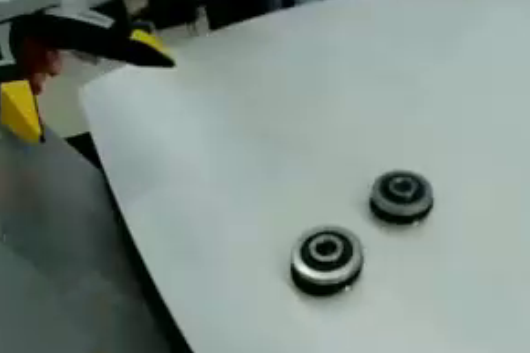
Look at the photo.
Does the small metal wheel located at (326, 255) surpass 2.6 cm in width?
yes
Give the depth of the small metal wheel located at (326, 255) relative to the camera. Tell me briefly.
Roughly 22.0 cm.
